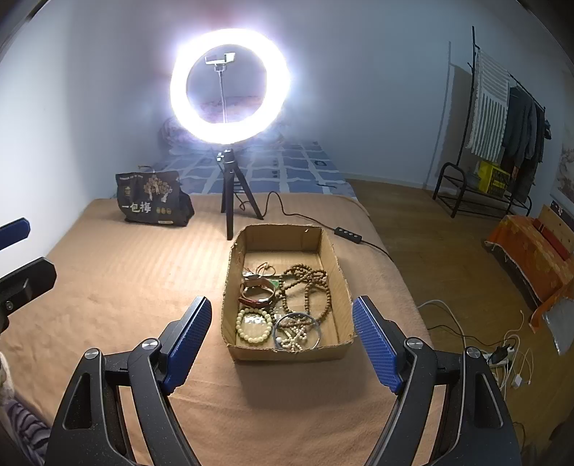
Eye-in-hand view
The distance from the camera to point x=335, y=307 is 13.5 inches.
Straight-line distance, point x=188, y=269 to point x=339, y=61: 67.4 inches.
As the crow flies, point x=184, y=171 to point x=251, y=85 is 33.0 inches.
